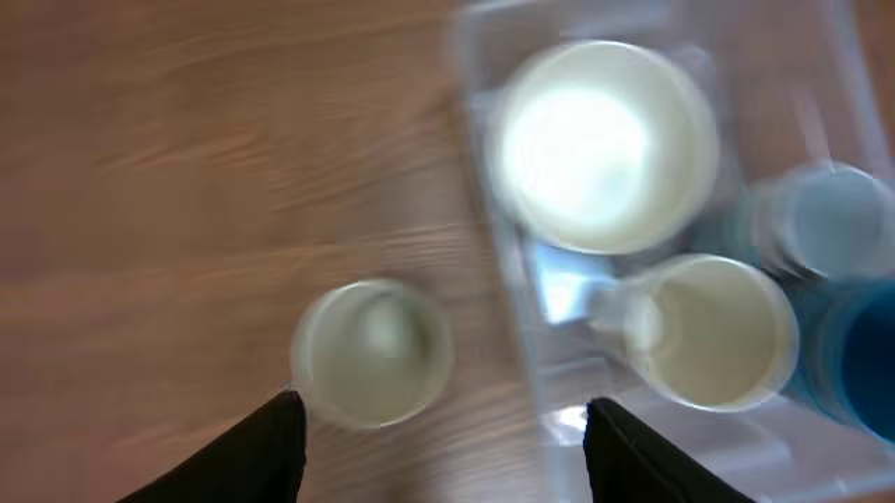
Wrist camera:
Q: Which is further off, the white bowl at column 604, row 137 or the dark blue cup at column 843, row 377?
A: The white bowl
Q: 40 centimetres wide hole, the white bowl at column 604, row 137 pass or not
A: Yes
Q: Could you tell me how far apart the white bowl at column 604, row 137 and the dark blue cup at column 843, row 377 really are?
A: 25.7 centimetres
